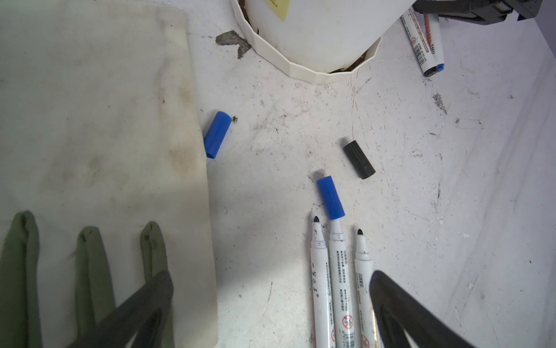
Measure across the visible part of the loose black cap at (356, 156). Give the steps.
Real size ≈ 3.4 cm
Edges: (348, 143), (369, 176)
Size in the image = √((369 - 348)² + (176 - 143)²) = 39 px
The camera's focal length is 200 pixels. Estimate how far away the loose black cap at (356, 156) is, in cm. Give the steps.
Depth = focal length · real size / size in the image = 200 · 3.4 / 39 = 17.4 cm
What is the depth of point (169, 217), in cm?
12.7
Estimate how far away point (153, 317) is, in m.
0.082
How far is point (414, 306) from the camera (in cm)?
7.1
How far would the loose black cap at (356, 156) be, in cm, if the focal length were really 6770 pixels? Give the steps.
Depth = focal length · real size / size in the image = 6770 · 3.4 / 39 = 590.2 cm
